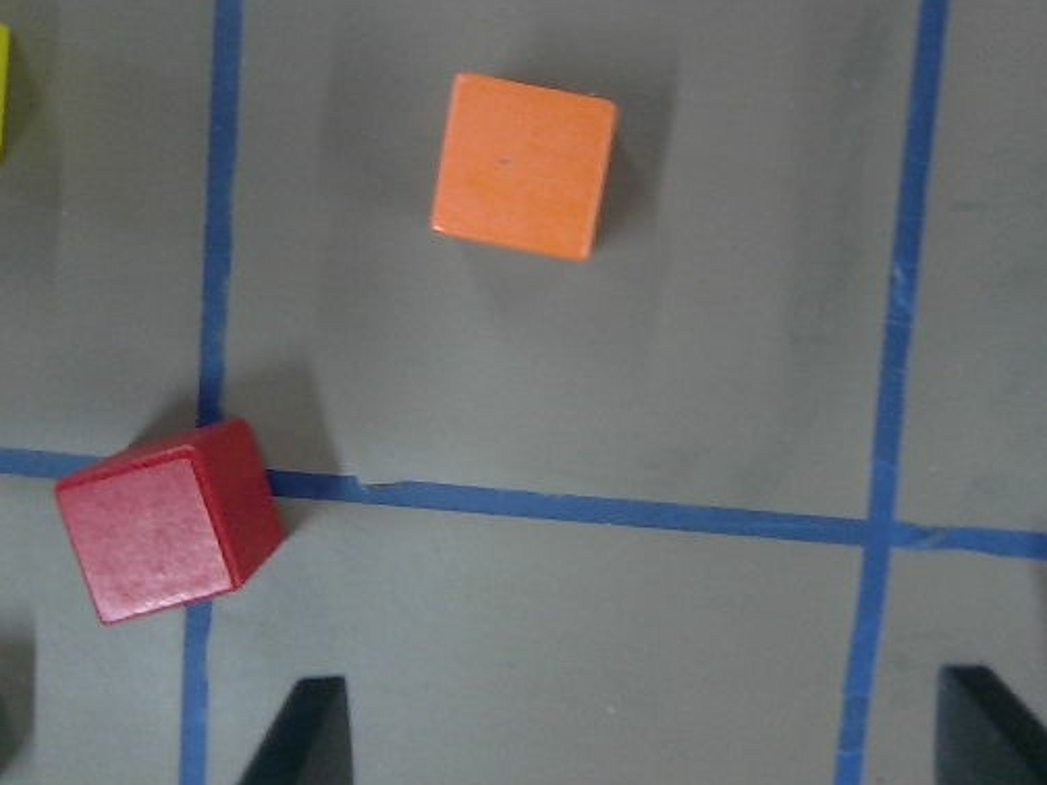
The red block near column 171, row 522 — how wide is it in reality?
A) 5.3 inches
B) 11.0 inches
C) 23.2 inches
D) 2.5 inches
D) 2.5 inches
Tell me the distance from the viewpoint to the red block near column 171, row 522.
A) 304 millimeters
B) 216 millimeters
A) 304 millimeters
